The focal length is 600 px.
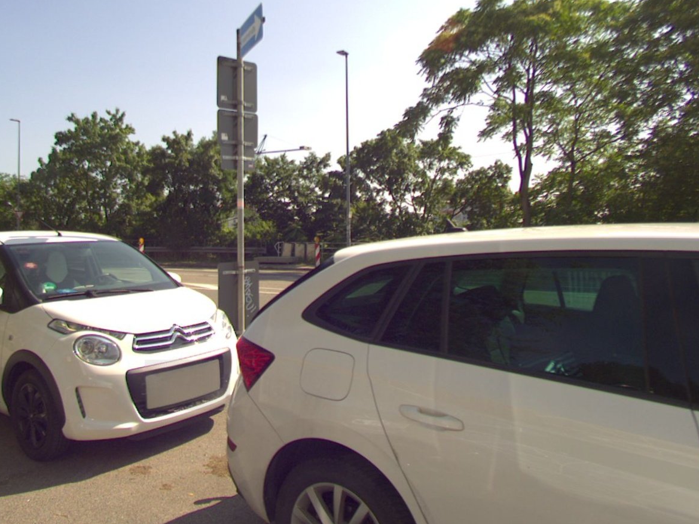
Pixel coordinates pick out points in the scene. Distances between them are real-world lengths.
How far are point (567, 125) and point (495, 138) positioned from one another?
11.9 ft

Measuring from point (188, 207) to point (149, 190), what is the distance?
3.19 m

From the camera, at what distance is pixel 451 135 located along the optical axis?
89.9ft

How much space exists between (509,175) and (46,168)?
3353 cm

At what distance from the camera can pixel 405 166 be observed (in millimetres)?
32325

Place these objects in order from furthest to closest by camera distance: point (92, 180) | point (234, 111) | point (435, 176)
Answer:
point (92, 180), point (435, 176), point (234, 111)

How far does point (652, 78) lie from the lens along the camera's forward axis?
26.0 m

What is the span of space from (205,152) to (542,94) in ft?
60.5

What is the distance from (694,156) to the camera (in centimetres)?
2414

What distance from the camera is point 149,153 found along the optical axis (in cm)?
3552

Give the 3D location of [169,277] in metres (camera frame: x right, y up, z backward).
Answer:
(-1.51, -0.13, -4.86)

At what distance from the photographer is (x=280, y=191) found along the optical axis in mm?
32789

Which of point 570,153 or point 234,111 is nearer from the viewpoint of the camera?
point 234,111

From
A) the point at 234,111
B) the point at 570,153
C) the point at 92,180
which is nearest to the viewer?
the point at 234,111

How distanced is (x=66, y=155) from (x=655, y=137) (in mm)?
36735

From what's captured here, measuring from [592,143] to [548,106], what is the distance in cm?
386

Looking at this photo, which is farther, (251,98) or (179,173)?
(179,173)

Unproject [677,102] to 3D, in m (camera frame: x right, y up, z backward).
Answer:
(12.13, 5.89, -24.30)

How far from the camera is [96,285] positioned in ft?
18.0

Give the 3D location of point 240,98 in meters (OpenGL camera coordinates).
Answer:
(-1.07, 1.57, -5.71)

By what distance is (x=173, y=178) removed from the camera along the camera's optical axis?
108 ft

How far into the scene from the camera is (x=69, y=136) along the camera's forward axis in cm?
4171
